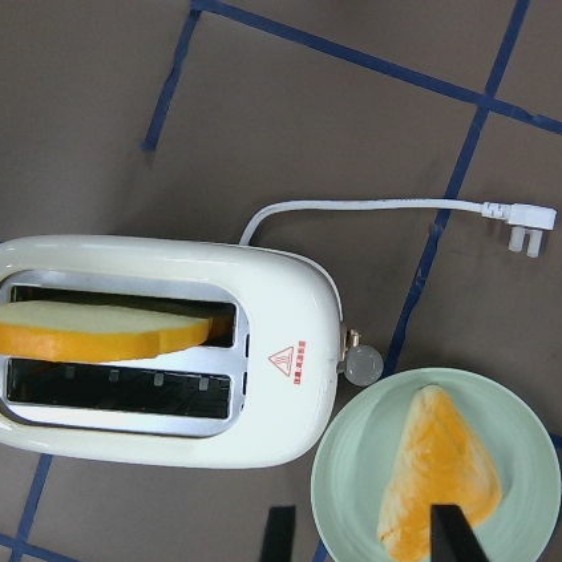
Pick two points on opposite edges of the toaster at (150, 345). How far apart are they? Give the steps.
Real size ≈ 12.9 cm
Edges: (142, 463), (158, 239)
Size in the image = sqrt((158 - 142)^2 + (463 - 239)^2) = 225 px
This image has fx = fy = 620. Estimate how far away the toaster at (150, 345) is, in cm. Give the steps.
Depth = focal length * real size / size in the image = 620 * 12.9 / 225 = 35.5 cm
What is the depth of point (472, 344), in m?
0.500
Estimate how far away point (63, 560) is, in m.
0.524
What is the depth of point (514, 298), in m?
0.497
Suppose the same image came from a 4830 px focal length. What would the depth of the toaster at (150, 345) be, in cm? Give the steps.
Depth = focal length * real size / size in the image = 4830 * 12.9 / 225 = 276.9 cm
